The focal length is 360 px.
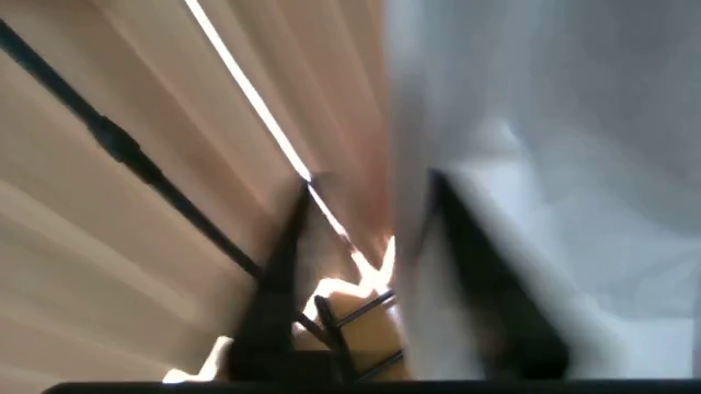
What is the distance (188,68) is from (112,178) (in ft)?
0.81

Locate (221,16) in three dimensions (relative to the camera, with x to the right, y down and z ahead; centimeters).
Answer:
(-17.7, -25.7, 50.4)

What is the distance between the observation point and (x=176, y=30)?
1.617 ft

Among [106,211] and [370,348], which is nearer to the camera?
[106,211]

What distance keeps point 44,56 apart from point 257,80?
0.28 metres

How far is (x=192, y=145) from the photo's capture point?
626 mm

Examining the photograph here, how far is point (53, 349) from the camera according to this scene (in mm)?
803

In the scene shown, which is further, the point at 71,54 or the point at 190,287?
the point at 190,287

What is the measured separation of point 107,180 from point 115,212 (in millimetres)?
76

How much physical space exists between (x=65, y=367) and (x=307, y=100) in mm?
869

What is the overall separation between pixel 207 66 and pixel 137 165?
0.19 metres

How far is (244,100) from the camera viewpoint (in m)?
0.60

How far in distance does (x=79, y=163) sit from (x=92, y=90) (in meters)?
0.13

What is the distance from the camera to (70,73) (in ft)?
1.61

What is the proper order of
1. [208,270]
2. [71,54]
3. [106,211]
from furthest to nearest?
[208,270], [106,211], [71,54]

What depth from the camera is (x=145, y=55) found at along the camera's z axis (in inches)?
19.78

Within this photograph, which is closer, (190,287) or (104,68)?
(104,68)

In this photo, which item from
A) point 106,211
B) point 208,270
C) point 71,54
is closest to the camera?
point 71,54

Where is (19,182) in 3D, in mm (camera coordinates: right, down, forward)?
(-510, -23, 550)

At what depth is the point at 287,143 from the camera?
69.9cm

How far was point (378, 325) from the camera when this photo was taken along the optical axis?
103.1 centimetres

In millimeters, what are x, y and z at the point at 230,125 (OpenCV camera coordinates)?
(-203, -127, 626)

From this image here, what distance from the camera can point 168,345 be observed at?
95.4 centimetres
